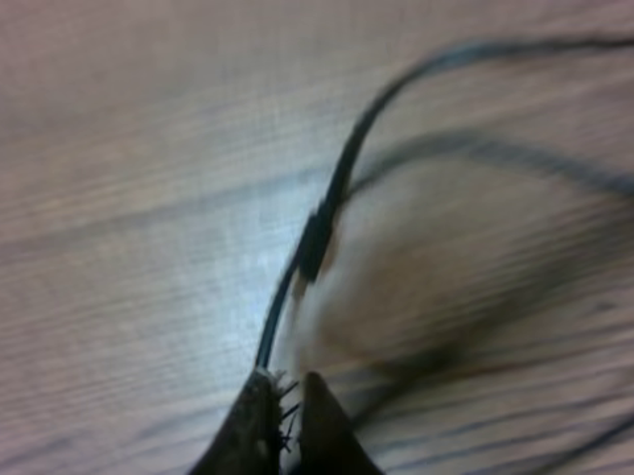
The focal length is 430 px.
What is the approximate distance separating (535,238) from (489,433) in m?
0.08

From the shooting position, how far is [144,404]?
7.05 inches

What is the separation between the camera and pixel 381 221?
0.571 ft

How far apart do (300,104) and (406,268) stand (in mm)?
80

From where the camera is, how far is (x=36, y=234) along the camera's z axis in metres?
0.18

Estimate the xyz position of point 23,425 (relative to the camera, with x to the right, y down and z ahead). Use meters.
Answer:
(-0.130, 0.083, 0.182)

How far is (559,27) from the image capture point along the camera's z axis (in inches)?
6.74

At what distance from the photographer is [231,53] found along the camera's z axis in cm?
17.9

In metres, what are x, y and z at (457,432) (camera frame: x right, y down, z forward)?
(0.055, 0.077, 0.171)

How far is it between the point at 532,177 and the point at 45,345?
0.22 meters

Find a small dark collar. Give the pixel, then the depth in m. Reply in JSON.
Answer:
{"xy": [311, 248], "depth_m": 0.176}

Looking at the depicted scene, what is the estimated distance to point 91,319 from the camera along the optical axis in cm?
18.1

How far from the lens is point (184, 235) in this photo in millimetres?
179

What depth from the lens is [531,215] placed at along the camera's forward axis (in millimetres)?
171
